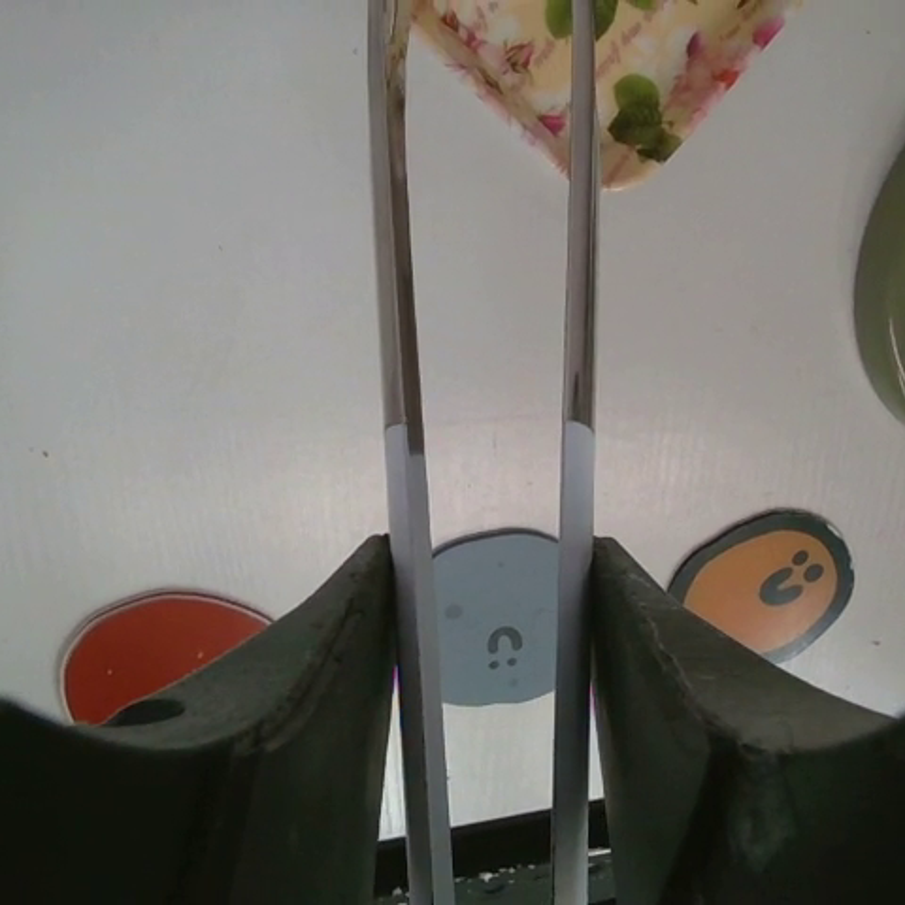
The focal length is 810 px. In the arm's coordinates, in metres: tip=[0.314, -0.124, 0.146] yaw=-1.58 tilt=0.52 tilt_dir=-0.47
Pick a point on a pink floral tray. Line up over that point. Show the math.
Pink floral tray: at (677, 46)
Spot straight below the gripper: (396, 349)
Gap right in the picture ≈ 0.092 m
Gap up in the picture ≈ 0.091 m
Picture right, in the arm's axes = (cos(yaw), sin(yaw)) = (cos(-1.58), sin(-1.58)) = (-0.009, -1.000)
Picture up, in the arm's axes = (-sin(yaw), cos(yaw)) = (1.000, -0.009)
Move = gap right × picture right + gap up × picture up = 0.092 × (-0.009, -1.000) + 0.091 × (1.000, -0.009) = (0.090, -0.093) m
New position = tip + move = (0.314, -0.124) + (0.090, -0.093) = (0.404, -0.217) m
Distance to move = √(0.090² + (-0.093)²) = 0.129 m
Lined up to begin with (within 0.02 m)? 0.129 ≥ 0.02, so no
